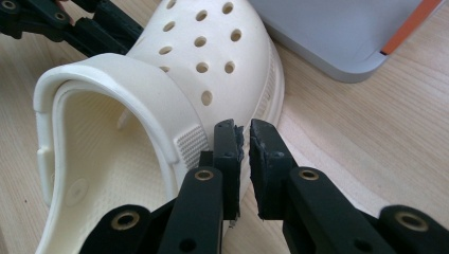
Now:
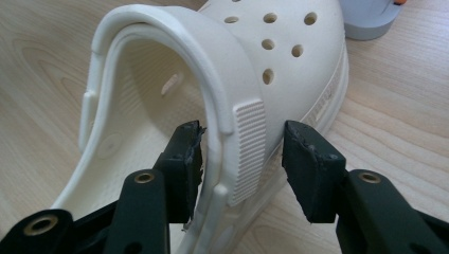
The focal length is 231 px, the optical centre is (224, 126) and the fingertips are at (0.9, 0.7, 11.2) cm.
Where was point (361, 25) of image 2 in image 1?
[342, 68]
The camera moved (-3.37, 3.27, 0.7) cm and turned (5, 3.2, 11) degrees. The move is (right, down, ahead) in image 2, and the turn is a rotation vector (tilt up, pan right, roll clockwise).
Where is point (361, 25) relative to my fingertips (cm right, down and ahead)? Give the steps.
In image 1: (342, 68)
Lens distortion: small
Without the rotation = (342, 68) rotated by (-5, -3.2, -11) degrees = (313, 71)
Shift in x = 313 − 361 = -48 px
Pixels from centre = 313 − 224 = 89 px
Depth = (focal length × move right − pixels from centre × move ahead) / shift = (231 × (-3.37) − 89 × 0.7) / (-48) = (-778.47 − 62.3) / (-48) = -840.77 / (-48) = 17.5 cm
Right of the camera = (x − centre x) × depth / focal length = (361 − 224) × 17.5 / 231 = 10.4 cm
Down from the camera = (y − centre y) × depth / focal length = (25 − 126) × 17.5 / 231 = -7.7 cm
Offset = (right, down, depth) − fingertips = (10.4, -7.7, 17.5) − (0.9, 0.7, 11.2) = (9.5, -8.4, 6.3) cm
Would the fingertips close on that exact spot? no
